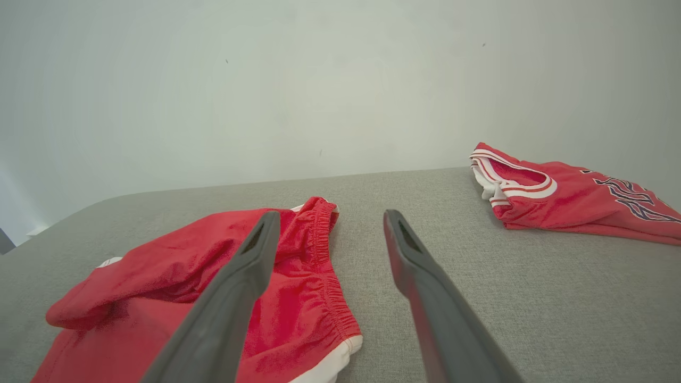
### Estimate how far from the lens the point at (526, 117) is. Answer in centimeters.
58.0

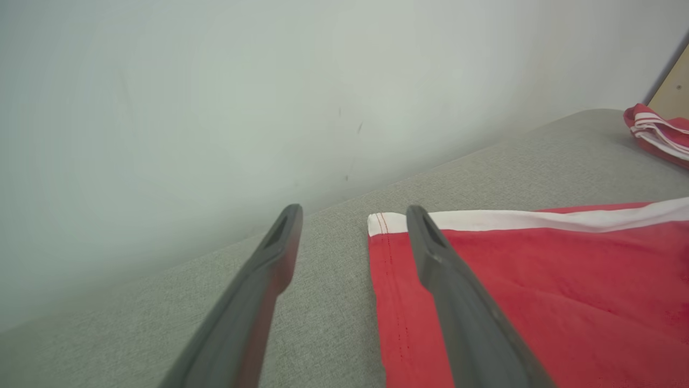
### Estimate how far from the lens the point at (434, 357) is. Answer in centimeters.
16.3

